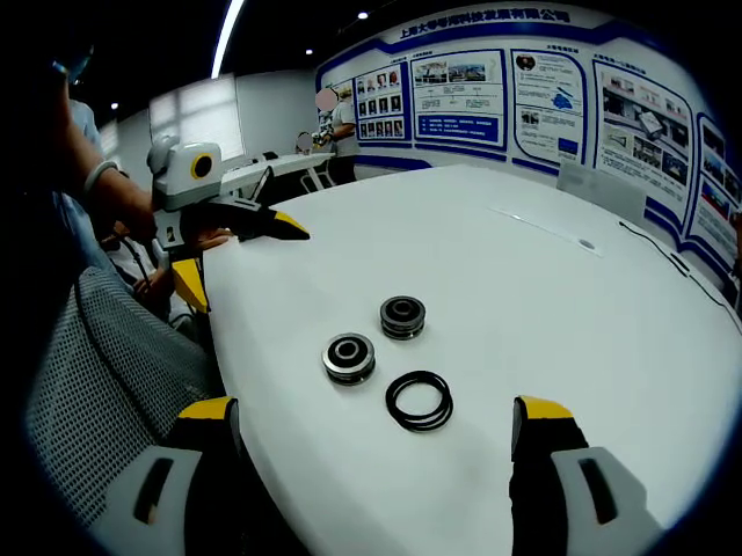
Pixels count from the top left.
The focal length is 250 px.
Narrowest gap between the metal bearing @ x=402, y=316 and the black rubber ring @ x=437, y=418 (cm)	4
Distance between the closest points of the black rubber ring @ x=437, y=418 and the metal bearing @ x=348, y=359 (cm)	2
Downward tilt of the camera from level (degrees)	34
